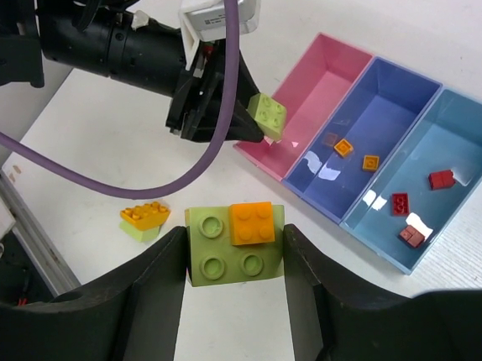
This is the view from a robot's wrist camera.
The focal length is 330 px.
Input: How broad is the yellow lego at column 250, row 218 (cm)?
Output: 1.8 centimeters
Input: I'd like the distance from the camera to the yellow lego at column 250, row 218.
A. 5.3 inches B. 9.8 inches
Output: A
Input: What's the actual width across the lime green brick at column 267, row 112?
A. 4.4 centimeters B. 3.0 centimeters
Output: A
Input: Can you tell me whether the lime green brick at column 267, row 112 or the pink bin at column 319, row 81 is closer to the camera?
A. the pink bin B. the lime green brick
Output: B
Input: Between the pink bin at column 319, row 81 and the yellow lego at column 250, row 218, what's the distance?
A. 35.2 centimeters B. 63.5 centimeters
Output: A
